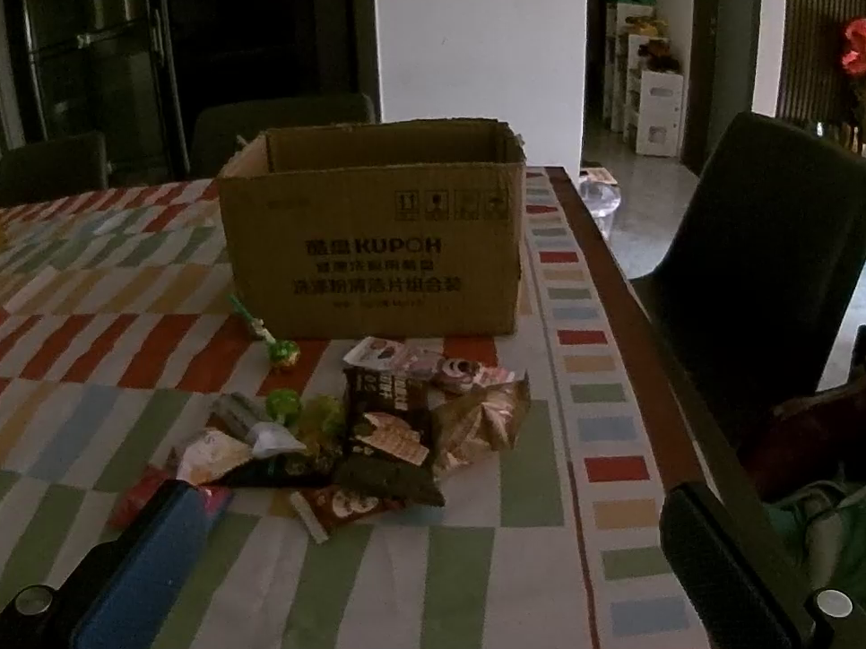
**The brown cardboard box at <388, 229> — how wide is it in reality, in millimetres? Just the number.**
226

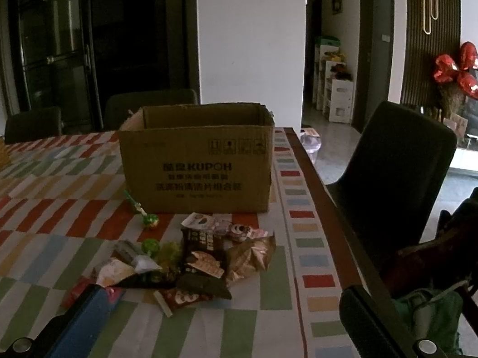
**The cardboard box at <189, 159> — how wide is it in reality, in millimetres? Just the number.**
224

